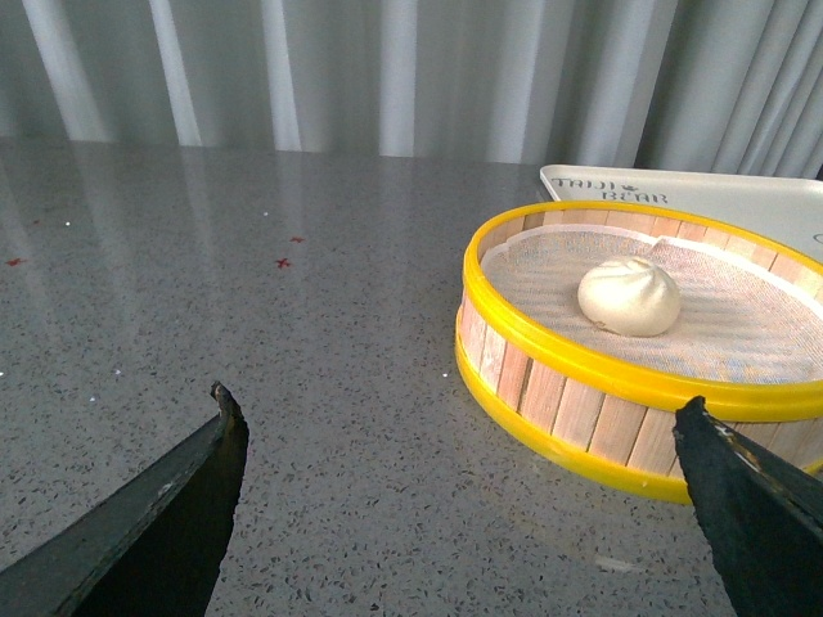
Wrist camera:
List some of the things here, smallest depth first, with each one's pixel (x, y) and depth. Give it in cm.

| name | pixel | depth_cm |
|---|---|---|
| round wooden steamer basket | [608, 420] | 23.0 |
| white steamed bun | [629, 296] | 29.5 |
| white plastic tray | [656, 198] | 63.9 |

